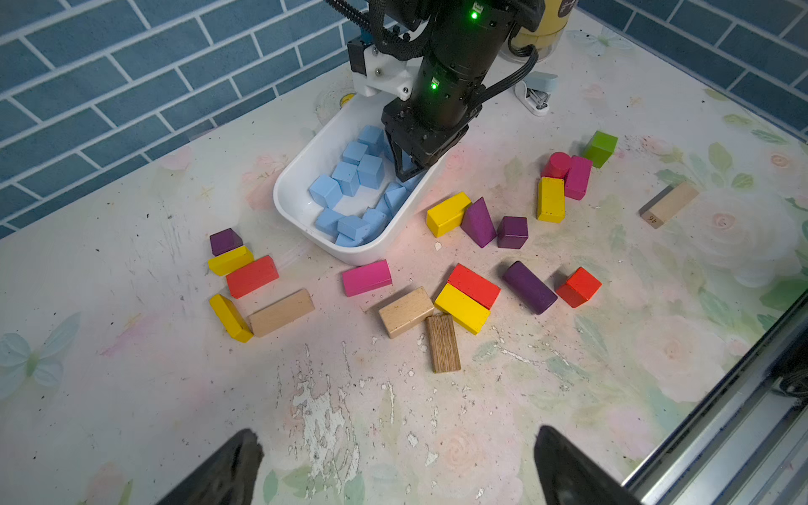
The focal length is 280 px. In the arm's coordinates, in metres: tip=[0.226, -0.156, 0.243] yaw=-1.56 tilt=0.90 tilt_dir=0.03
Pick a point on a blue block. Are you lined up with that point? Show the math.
Blue block: at (326, 193)
Where the gripper would land if it went straight down: (402, 416)
Offset right in the picture: about -0.099 m
Offset up in the picture: about 0.257 m
Picture right, in the arm's axes = (cos(yaw), sin(yaw)) = (cos(-1.56), sin(-1.56)) = (0.011, -1.000)
Picture up, in the arm's axes = (-sin(yaw), cos(yaw)) = (1.000, 0.011)
Move = offset right * picture right + offset up * picture up = -0.099 * (0.011, -1.000) + 0.257 * (1.000, 0.011) = (0.256, 0.102) m
Target = tip + move = (0.226, -0.156) + (0.256, 0.102) = (0.482, -0.054) m
Distance to move = sqrt(0.256^2 + 0.102^2) = 0.276 m
Lined up (within 0.02 m)? 0.276 >= 0.02, so no
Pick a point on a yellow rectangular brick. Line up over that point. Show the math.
Yellow rectangular brick: at (444, 216)
Where the gripper would land if it went straight down: (402, 416)
Offset right in the picture: about 0.058 m
Offset up in the picture: about 0.217 m
Picture right, in the arm's axes = (cos(yaw), sin(yaw)) = (cos(-1.56), sin(-1.56)) = (0.011, -1.000)
Picture up, in the arm's axes = (-sin(yaw), cos(yaw)) = (1.000, 0.011)
Move = offset right * picture right + offset up * picture up = 0.058 * (0.011, -1.000) + 0.217 * (1.000, 0.011) = (0.218, -0.056) m
Target = tip + move = (0.226, -0.156) + (0.218, -0.056) = (0.444, -0.212) m
Distance to move = sqrt(0.218^2 + (-0.056)^2) = 0.225 m
Lined up before the move (within 0.02 m)? 0.225 >= 0.02, so no
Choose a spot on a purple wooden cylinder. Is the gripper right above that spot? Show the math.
Purple wooden cylinder: at (537, 295)
Where the gripper would land if it went straight down: (402, 416)
Offset right in the picture: about 0.156 m
Offset up in the picture: about 0.115 m
Picture right, in the arm's axes = (cos(yaw), sin(yaw)) = (cos(-1.56), sin(-1.56)) = (0.011, -1.000)
Picture up, in the arm's axes = (-sin(yaw), cos(yaw)) = (1.000, 0.011)
Move = offset right * picture right + offset up * picture up = 0.156 * (0.011, -1.000) + 0.115 * (1.000, 0.011) = (0.117, -0.155) m
Target = tip + move = (0.226, -0.156) + (0.117, -0.155) = (0.343, -0.311) m
Distance to move = sqrt(0.117^2 + (-0.155)^2) = 0.194 m
Lined up (within 0.02 m)? 0.194 >= 0.02, so no
